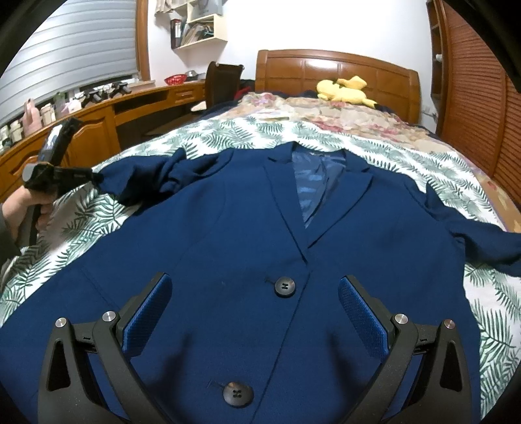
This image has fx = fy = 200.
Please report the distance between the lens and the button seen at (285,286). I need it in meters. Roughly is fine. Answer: Somewhere near 0.17 m.
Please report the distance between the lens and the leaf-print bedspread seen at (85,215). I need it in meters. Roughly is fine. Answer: Somewhere near 0.28 m.
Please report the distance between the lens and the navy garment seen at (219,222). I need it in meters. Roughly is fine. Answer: Somewhere near 0.24 m.
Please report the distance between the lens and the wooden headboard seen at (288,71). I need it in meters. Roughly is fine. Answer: Somewhere near 1.37 m.
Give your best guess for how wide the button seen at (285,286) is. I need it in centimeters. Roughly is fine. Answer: It's about 2 cm across.
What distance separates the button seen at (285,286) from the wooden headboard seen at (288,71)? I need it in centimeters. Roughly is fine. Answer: 179 cm or so.
